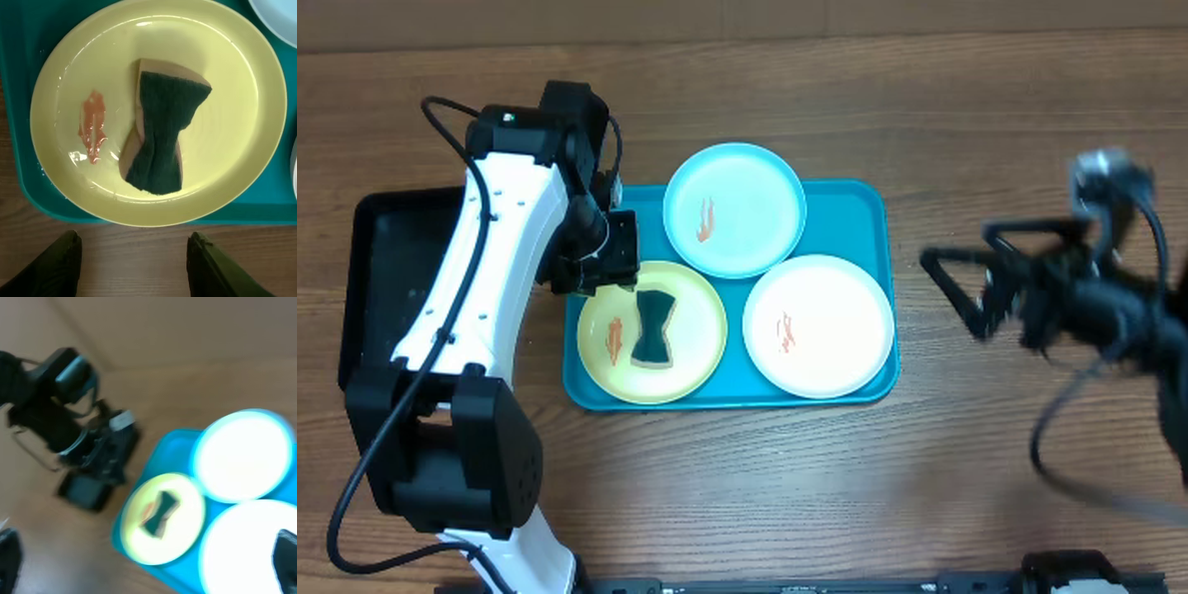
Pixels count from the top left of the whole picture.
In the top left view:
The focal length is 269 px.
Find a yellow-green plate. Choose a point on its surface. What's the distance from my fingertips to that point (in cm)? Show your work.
Where the fingertips would meet: pixel (132, 244), depth ~ 9.5 cm
Yellow-green plate: pixel (232, 107), depth ~ 21.0 cm
Ahead = object depth - fingertip depth = 21.0 - 9.5 = 11.5 cm
Right of the fingertips ~ 7.7 cm
Down from the fingertips ~ -6.7 cm
Straight-line distance = sqrt(ahead**2 + right**2 + down**2) = sqrt(11.5**2 + 7.7**2 + (-6.7)**2) = 15.4 cm
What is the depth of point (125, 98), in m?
0.20
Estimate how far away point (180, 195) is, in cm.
25.0
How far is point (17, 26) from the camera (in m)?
0.17
